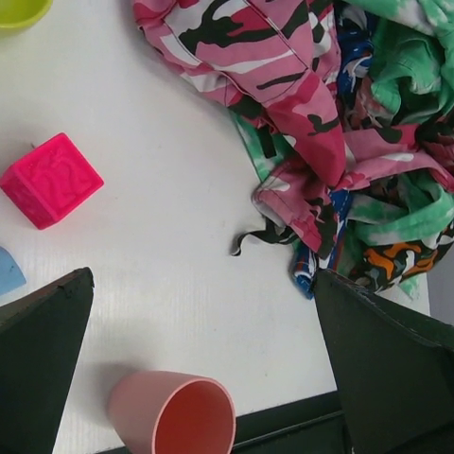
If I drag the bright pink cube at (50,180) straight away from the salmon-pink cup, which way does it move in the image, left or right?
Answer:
left
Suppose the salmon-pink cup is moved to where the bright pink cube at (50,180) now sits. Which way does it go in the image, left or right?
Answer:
left
